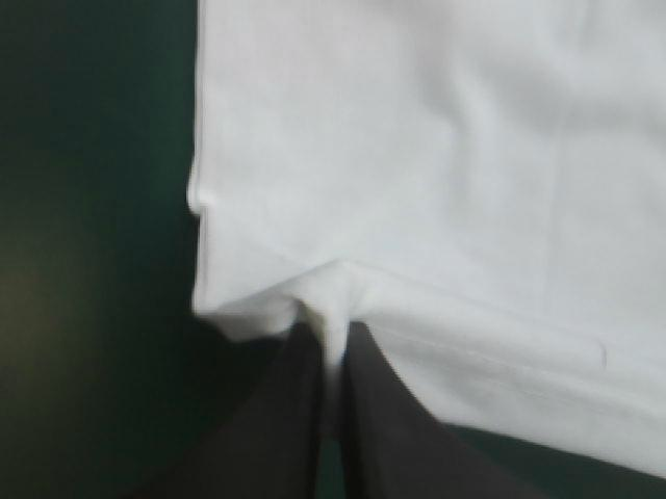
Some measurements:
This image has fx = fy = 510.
Prompt: Roughly how far is the point at <26, 415> from the point at <569, 218> in the actual scene? A rough figure will do.
Response: 0.19 meters.

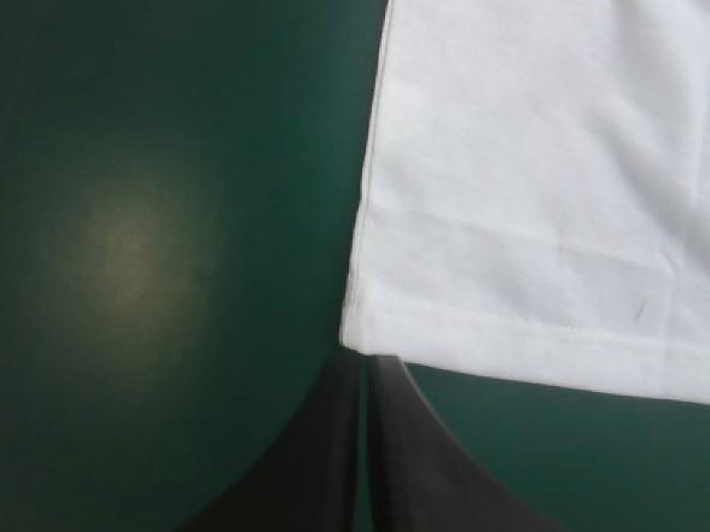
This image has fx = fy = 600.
Prompt: Roughly how far is the point at <578, 228> from the point at <75, 81> in the actual scene? A rough figure will do.
Response: 0.19 meters.

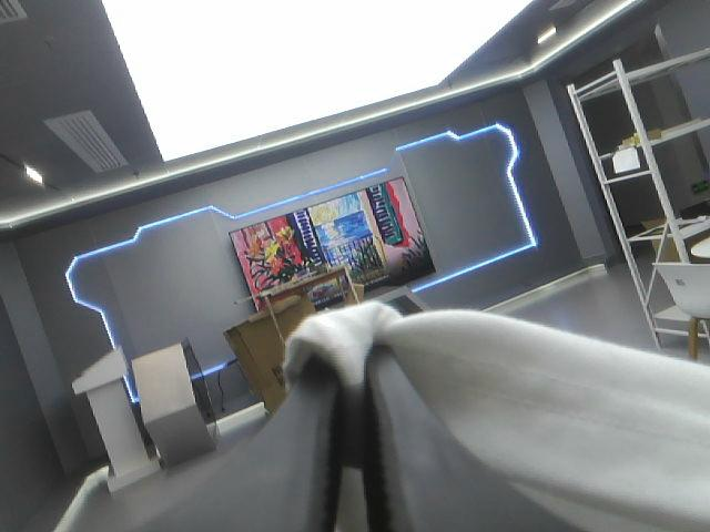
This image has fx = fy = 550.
Prompt: Roughly how far is the point at <343, 258> from the point at <405, 196> in the actual scene? A rough figure will do.
Response: 0.86 meters.

